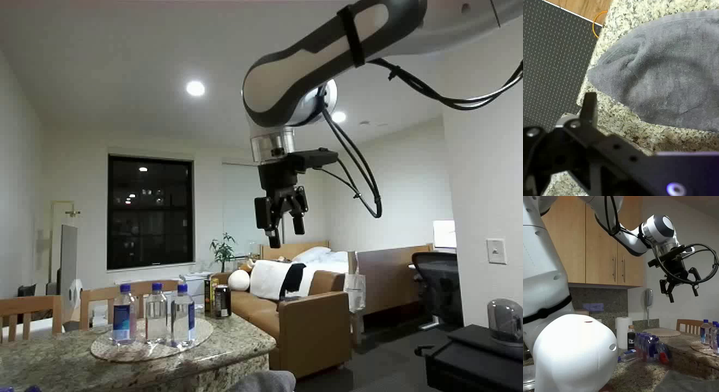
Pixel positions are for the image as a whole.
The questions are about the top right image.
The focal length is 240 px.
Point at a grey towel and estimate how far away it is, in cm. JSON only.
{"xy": [689, 64], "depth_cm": 56.7}
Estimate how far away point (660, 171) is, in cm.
7.5
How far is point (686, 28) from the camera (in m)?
0.561
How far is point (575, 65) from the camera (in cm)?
162.1
